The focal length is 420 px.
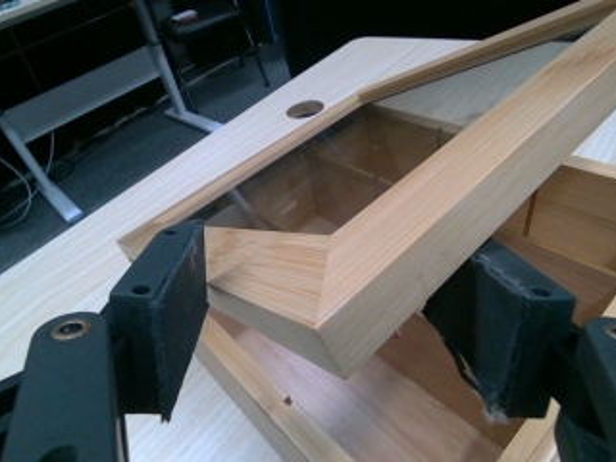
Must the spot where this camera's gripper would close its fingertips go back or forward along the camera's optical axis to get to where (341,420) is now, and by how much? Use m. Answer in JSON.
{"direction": "forward", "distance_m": 0.121}

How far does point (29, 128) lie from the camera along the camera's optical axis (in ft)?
5.481

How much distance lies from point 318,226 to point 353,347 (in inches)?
10.80

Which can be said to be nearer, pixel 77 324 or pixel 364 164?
pixel 77 324

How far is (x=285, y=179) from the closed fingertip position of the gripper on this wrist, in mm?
222

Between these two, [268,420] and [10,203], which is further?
[10,203]

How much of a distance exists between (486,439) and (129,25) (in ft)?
7.143

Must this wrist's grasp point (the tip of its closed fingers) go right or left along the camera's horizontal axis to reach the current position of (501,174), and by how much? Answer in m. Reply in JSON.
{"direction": "right", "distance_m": 0.038}

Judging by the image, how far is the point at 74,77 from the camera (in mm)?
1782

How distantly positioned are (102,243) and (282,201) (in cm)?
20.0

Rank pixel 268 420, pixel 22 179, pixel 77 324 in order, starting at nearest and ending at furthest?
pixel 77 324 < pixel 268 420 < pixel 22 179

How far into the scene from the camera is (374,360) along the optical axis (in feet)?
0.849

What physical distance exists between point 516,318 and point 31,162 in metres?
2.026

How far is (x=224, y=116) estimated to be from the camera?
2.115 metres

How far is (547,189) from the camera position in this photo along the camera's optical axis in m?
0.273

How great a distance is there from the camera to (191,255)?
0.089m

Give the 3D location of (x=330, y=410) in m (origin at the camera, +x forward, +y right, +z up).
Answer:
(0.240, 0.012, -0.103)

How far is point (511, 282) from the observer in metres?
0.076

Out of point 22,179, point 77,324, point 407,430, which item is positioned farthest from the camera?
point 22,179

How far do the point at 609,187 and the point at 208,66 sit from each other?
272.6 cm

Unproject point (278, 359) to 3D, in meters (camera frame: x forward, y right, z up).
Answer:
(0.271, -0.020, -0.083)

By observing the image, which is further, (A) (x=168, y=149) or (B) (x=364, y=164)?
(A) (x=168, y=149)

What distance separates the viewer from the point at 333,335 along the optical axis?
0.074m

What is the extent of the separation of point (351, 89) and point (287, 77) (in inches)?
74.70

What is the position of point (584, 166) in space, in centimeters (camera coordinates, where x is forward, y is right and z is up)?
(25.1, 16.0, 3.7)

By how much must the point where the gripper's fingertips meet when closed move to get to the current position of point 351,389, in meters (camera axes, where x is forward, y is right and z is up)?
(0.133, 0.022, -0.086)

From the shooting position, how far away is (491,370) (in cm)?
7.9
